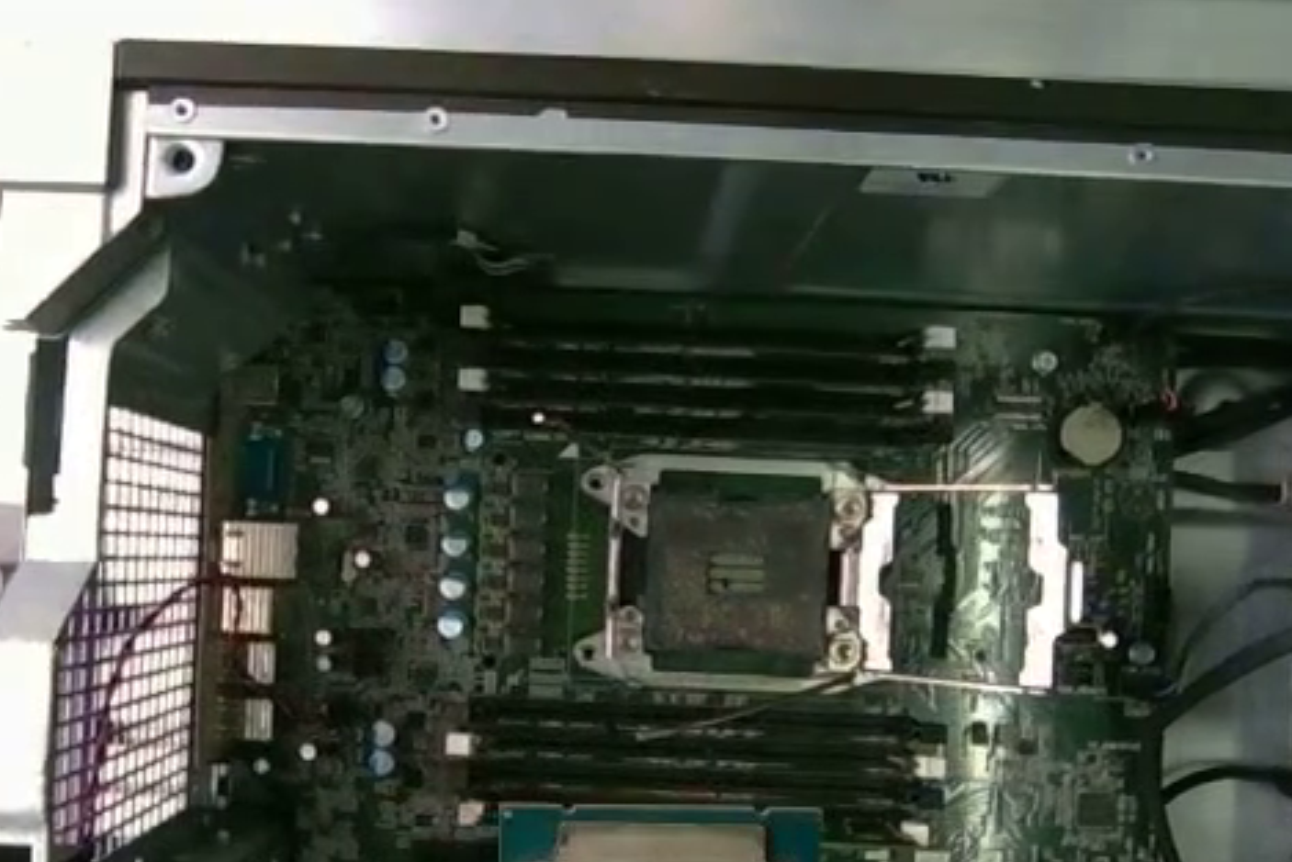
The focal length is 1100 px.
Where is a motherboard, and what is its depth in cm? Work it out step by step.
Position in the image: (643, 546)
Endpoints: (226, 636), (1141, 703)
Size in pixels = √((1141 - 226)² + (703 - 636)²) = 917 px
Actual size ≈ 29.7 cm
Distance from the camera = focal length · actual size / size in pixels = 1100 · 29.7 / 917 = 35.6 cm
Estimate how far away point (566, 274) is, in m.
0.345
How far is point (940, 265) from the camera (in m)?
0.311
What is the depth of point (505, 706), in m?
0.353
